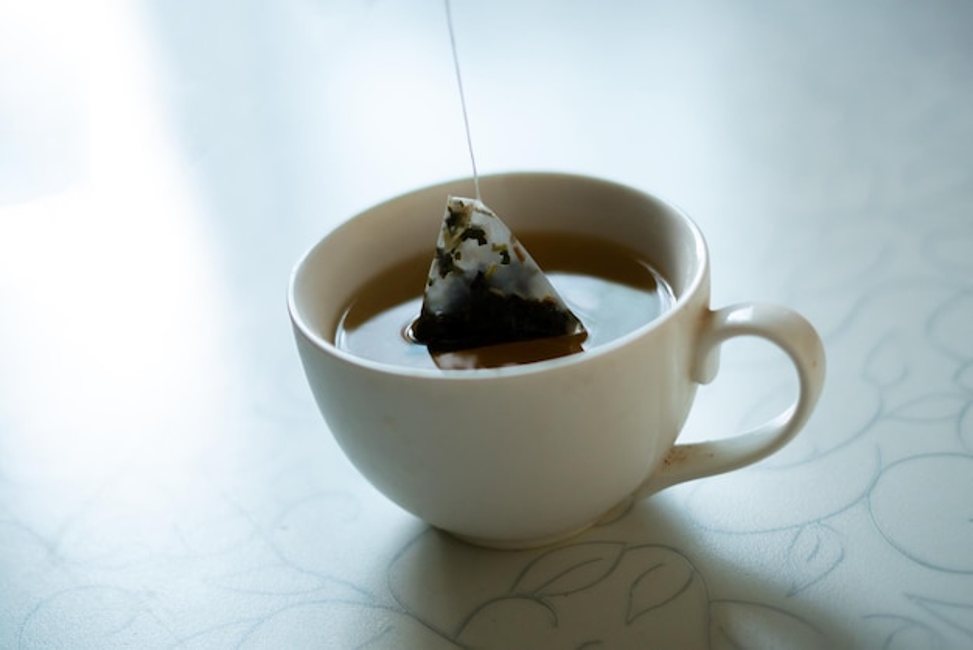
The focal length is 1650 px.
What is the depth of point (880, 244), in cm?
49.2
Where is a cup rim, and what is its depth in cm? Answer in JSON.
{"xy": [515, 367], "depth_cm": 34.5}
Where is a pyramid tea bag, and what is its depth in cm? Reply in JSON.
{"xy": [487, 286], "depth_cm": 38.5}
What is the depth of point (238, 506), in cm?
41.8
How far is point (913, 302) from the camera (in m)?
0.46
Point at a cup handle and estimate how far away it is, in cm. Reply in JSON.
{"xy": [771, 429], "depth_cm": 37.4}
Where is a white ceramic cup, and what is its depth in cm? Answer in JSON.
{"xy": [544, 406], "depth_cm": 34.6}
